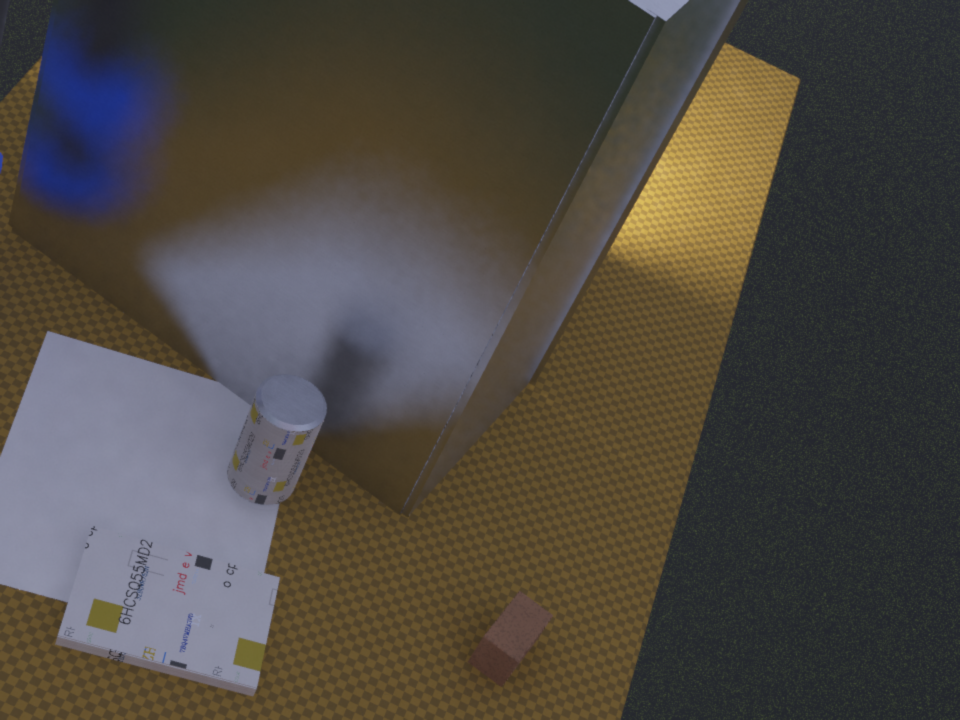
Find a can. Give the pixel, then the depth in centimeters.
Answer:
[276, 439], 156.2 centimeters

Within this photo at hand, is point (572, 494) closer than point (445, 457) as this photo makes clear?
No

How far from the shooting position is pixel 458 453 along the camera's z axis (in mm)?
1720

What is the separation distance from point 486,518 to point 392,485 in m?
0.110

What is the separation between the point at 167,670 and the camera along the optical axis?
1.484 metres

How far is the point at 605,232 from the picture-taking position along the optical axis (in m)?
1.656

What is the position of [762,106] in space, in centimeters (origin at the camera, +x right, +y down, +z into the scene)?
(38.2, -34.2, 235.1)

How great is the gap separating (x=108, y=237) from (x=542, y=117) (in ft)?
1.752

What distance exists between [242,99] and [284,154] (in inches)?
2.32

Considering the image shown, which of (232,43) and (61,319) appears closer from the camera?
(232,43)

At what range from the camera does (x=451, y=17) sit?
4.402 feet

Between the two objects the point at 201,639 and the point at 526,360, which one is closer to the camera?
the point at 201,639

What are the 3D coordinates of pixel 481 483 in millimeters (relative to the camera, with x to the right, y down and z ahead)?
(2, 124, 1746)

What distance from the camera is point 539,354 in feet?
5.872

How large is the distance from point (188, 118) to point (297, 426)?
0.290m

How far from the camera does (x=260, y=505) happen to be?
64.41 inches

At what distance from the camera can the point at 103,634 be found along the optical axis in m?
1.476

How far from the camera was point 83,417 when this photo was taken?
1634 millimetres
